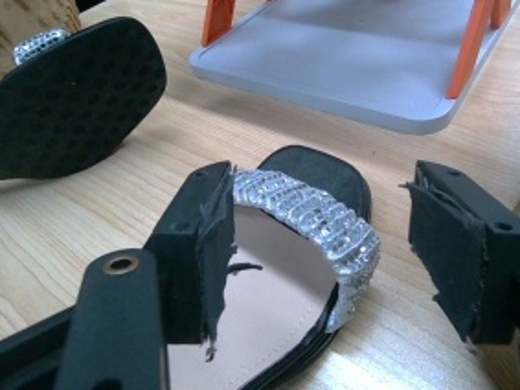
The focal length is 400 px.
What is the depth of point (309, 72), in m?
0.33
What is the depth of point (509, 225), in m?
0.07
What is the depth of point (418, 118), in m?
0.26
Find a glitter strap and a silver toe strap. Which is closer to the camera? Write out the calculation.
Glitter strap: pixel (302, 206), depth ~ 17.1 cm
Silver toe strap: pixel (45, 39), depth ~ 23.1 cm
Depths: 17.1 < 23.1
Closer to the camera: glitter strap
